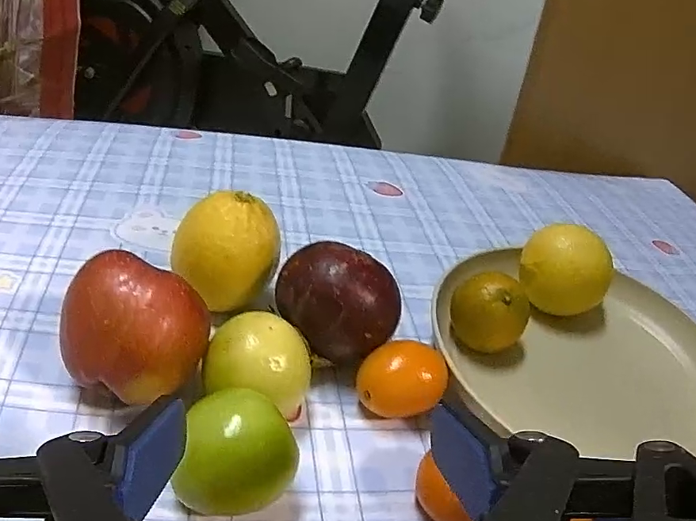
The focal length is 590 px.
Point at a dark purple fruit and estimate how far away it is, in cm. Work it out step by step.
Location: (338, 300)
Edges: (298, 249), (380, 346)
Size in pixels = √((380 − 298)² + (346 − 249)²) = 127 px
Real size ≈ 5.6 cm
Depth = focal length × real size / size in pixels = 590 × 5.6 / 127 = 26.0 cm
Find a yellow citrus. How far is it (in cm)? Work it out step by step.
Location: (226, 249)
Edges: (191, 206), (265, 287)
Size in pixels = √((265 − 191)² + (287 − 206)²) = 110 px
Real size ≈ 5.1 cm
Depth = focal length × real size / size in pixels = 590 × 5.1 / 110 = 27.4 cm
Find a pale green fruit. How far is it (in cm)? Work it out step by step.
Location: (255, 363)
Edges: (210, 343), (311, 378)
Size in pixels = √((311 − 210)² + (378 − 343)²) = 107 px
Real size ≈ 4.2 cm
Depth = focal length × real size / size in pixels = 590 × 4.2 / 107 = 23.2 cm
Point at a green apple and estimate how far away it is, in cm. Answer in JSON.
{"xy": [235, 453], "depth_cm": 18.6}
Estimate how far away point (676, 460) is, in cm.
7.9
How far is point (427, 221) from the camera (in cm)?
40.8
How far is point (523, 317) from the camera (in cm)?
28.9
